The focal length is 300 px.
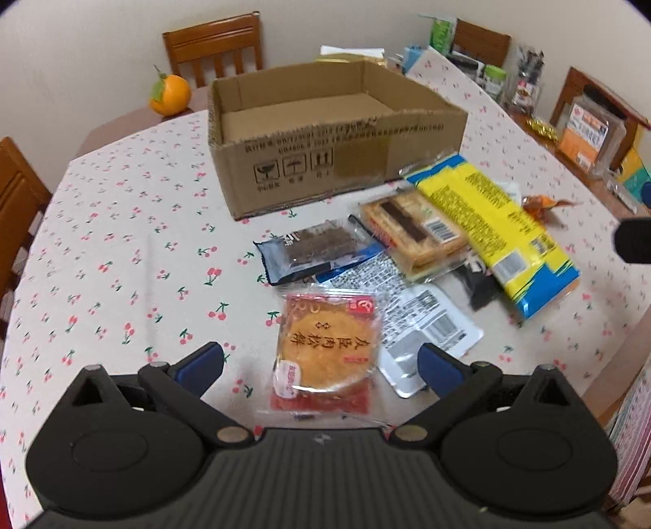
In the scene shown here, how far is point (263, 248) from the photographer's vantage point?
8.98 inches

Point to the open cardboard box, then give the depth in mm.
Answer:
[337, 134], 232 mm

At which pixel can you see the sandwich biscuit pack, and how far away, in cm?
(414, 232), 21.5 cm

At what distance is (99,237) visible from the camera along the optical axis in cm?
26.5

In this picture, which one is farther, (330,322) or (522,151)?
(522,151)

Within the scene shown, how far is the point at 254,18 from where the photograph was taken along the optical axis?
0.848 metres

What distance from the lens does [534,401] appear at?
0.214 feet

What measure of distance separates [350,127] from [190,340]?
0.208 meters

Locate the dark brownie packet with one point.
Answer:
(313, 250)

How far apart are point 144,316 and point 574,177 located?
0.577 m

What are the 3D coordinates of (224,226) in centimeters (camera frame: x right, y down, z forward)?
(-8.9, -4.2, 26.5)

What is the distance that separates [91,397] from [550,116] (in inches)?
56.71

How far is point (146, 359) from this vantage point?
0.187 metres

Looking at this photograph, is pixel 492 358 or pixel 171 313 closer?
pixel 492 358

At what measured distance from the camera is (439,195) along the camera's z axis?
9.73 inches

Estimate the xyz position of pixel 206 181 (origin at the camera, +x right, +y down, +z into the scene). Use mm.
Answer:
(-129, -103, 311)

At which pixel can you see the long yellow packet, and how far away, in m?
(496, 227), 0.212 m

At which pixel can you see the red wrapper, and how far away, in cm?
(327,349), 17.1 cm

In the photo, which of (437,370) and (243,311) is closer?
(437,370)

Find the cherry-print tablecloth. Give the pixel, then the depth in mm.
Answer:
[121,260], 244 mm

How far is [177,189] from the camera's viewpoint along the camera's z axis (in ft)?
1.004

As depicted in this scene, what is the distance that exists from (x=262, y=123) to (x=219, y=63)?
36.78 inches

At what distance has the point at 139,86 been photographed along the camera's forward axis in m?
0.904
